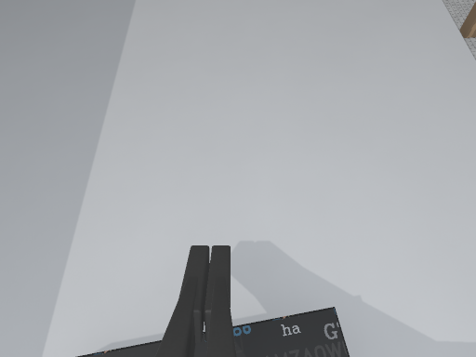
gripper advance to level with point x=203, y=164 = 6.1 centimeters
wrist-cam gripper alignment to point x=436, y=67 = 14.7 centimeters to the right, then 8.0 centimeters up
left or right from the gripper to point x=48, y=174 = Left
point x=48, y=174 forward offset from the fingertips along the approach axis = 6.7 centimeters
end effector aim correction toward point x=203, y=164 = 0.8 centimeters to the left, then 2.5 centimeters up
